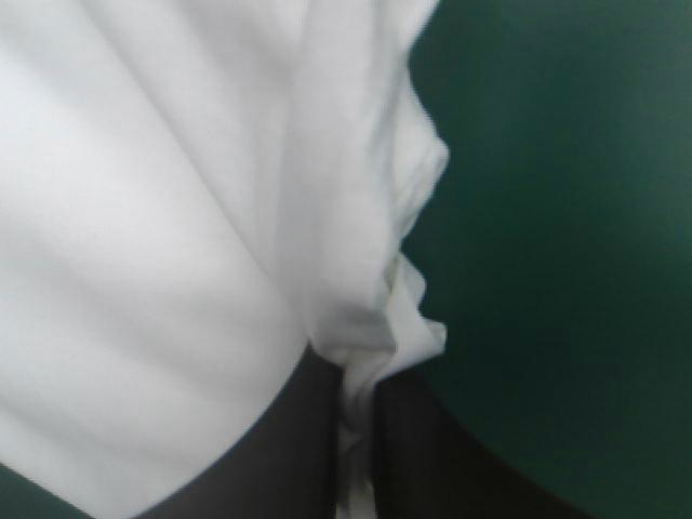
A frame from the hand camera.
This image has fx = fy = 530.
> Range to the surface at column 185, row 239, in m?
Its depth is about 0.135 m.
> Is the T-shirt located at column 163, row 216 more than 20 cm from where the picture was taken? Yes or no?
no
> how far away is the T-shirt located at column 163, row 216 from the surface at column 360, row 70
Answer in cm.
~6.3 cm
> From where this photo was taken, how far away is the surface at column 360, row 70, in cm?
Looks like 10.8 cm.
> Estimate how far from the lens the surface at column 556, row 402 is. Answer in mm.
Around 119 mm.
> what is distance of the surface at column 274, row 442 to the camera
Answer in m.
Around 0.077 m.
